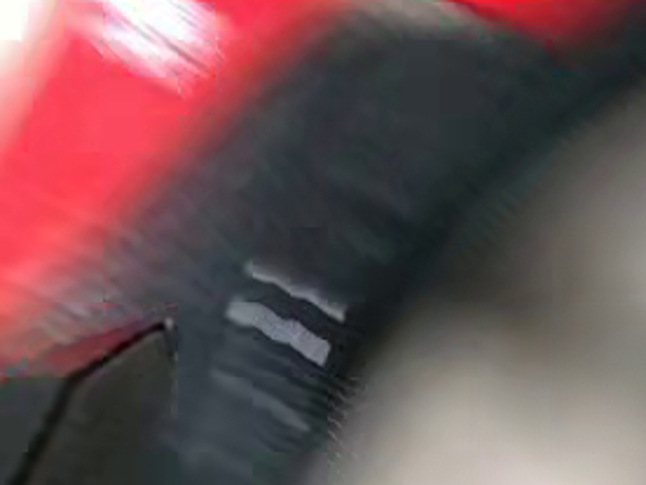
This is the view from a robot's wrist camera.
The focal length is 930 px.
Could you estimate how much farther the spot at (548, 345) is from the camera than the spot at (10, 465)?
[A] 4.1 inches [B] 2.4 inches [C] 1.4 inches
B
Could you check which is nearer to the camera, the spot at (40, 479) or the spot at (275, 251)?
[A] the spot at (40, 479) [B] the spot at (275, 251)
A
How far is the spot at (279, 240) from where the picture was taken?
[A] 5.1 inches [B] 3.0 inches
A
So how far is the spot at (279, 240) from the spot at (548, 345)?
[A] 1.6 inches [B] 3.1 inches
A
